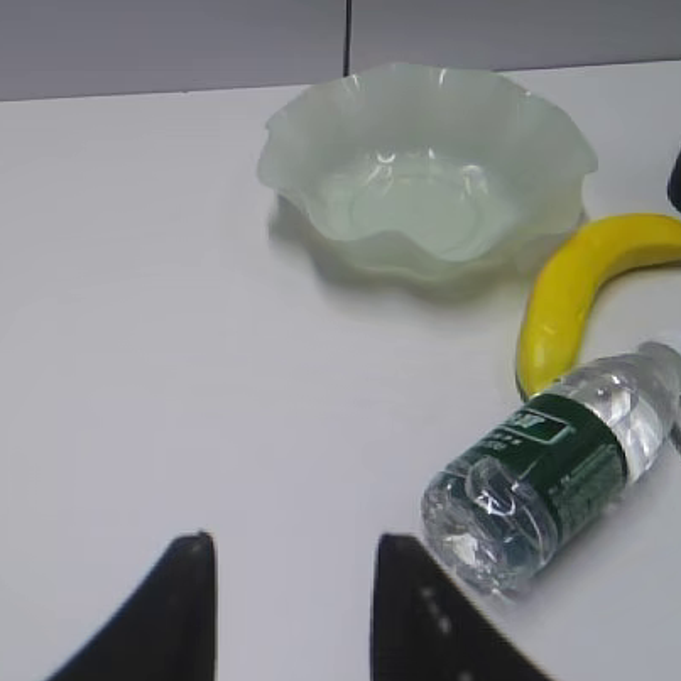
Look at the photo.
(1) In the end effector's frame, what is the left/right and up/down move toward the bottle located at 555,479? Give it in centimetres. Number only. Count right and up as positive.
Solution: +11.2, -9.0
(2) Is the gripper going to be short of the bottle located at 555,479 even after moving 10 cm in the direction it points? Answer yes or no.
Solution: yes
